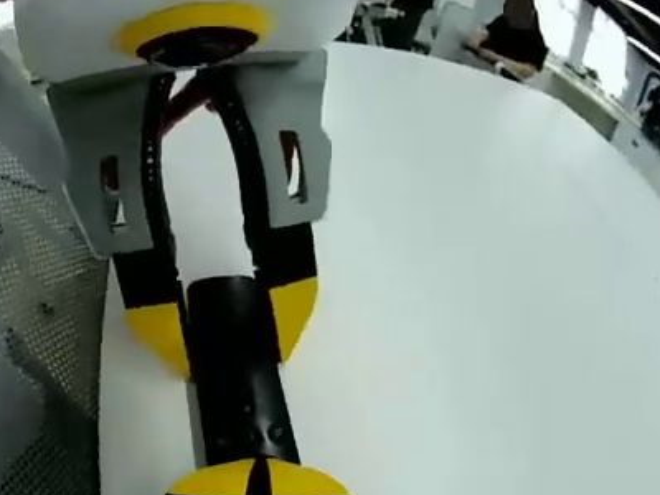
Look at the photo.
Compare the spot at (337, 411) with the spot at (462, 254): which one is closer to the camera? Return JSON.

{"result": "spot at (337, 411)"}

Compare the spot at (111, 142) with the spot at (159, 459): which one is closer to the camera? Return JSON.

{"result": "spot at (111, 142)"}

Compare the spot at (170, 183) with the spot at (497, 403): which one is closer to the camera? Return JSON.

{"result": "spot at (497, 403)"}

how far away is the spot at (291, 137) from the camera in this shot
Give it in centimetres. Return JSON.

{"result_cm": 12.8}

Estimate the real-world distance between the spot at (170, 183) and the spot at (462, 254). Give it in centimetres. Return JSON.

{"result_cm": 22.6}

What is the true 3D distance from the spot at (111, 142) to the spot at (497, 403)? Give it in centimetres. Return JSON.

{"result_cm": 22.2}

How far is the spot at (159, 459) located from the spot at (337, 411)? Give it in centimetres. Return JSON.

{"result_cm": 8.6}

